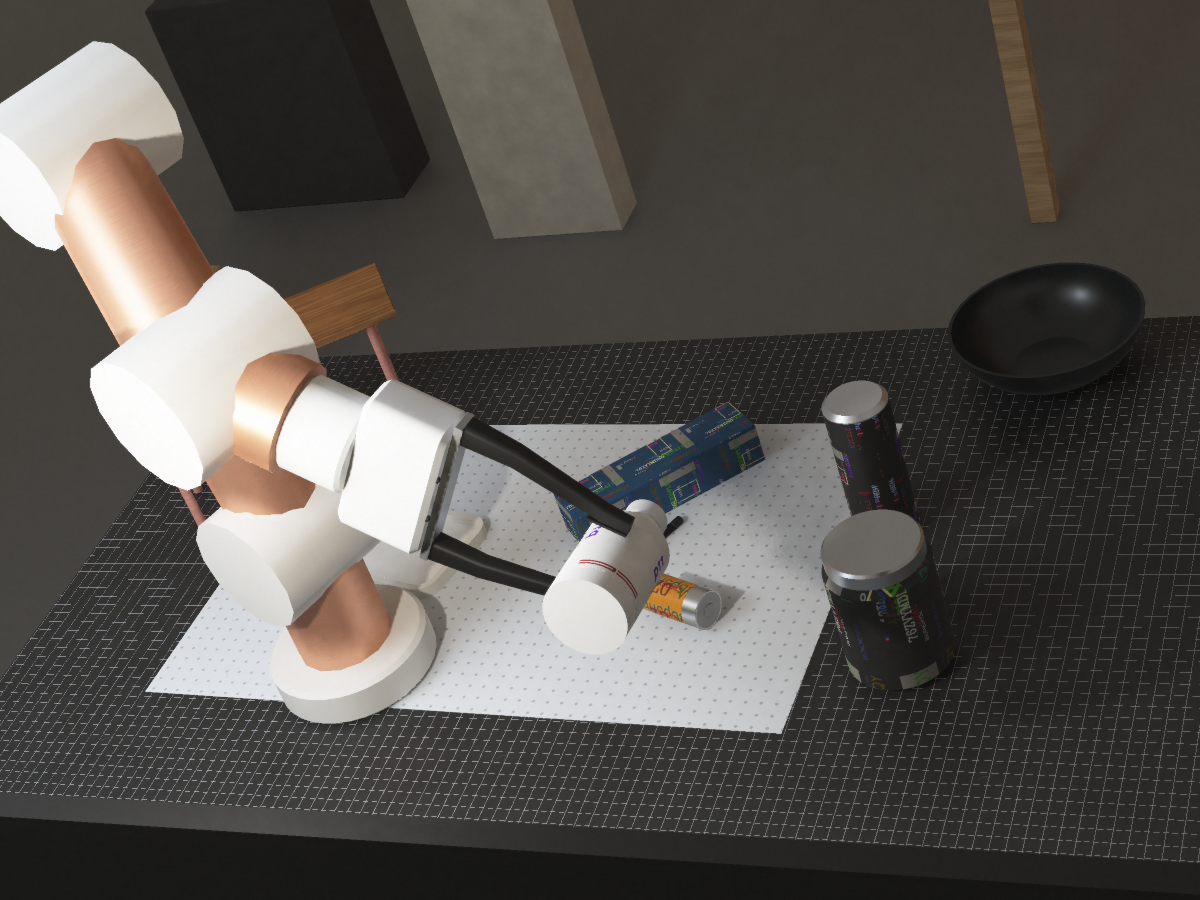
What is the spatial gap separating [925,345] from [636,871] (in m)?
0.84

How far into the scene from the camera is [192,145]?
183.92 inches

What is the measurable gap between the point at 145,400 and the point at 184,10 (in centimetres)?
284.4

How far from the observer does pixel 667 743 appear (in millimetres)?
1584

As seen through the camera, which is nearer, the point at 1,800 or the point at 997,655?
the point at 1,800

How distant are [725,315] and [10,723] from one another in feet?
6.15

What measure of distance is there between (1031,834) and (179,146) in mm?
772

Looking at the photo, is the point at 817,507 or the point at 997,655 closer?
the point at 997,655

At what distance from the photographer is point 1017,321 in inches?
73.20

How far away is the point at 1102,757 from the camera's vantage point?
1.45m

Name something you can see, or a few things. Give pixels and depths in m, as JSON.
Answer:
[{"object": "bottle", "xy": [608, 582], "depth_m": 1.321}, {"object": "jar", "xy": [887, 600], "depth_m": 1.499}]

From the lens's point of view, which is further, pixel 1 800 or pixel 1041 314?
pixel 1041 314

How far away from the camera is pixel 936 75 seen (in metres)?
3.95

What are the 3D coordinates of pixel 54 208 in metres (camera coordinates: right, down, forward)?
(-0.378, -0.168, 1.454)

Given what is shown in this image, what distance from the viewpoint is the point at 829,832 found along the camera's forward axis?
57.77 inches

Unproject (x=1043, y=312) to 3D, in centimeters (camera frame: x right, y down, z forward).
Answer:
(39.3, -12.2, 185.8)

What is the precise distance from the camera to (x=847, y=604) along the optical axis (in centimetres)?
151.3

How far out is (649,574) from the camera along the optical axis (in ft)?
4.45
